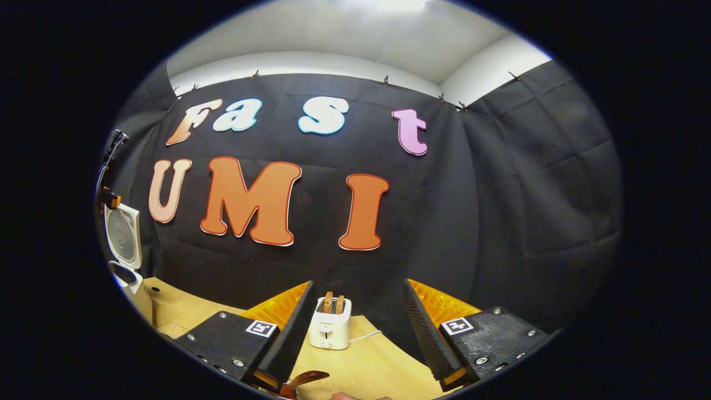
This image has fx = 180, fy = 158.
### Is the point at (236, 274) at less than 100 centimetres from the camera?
Yes.

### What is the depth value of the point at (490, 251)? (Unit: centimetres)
Approximately 52.4 centimetres.

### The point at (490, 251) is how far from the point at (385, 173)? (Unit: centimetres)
About 54.6 centimetres.

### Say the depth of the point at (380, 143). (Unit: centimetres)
The depth is 67.5 centimetres.

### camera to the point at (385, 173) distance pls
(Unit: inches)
It's roughly 25.8 inches from the lens.

